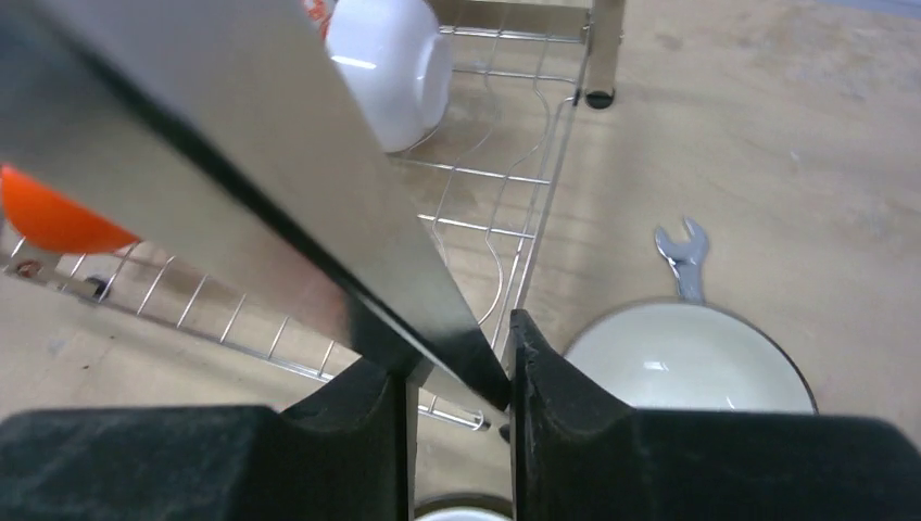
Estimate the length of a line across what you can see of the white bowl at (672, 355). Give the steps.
Actual size ≈ 10.1 cm
Edge pixels: (567, 352), (789, 360)
Size in the image = √((789 − 567)² + (360 − 352)²) = 222 px
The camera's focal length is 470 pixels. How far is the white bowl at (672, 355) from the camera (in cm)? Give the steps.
Distance from the camera = focal length × actual size ÷ size in the image = 470 × 10.1 ÷ 222 = 21.4 cm
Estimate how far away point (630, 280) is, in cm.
32.5
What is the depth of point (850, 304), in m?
0.29
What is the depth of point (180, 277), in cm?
39.9
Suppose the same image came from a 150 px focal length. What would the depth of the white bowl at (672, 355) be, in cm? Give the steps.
Distance from the camera = focal length × actual size ÷ size in the image = 150 × 10.1 ÷ 222 = 6.8 cm
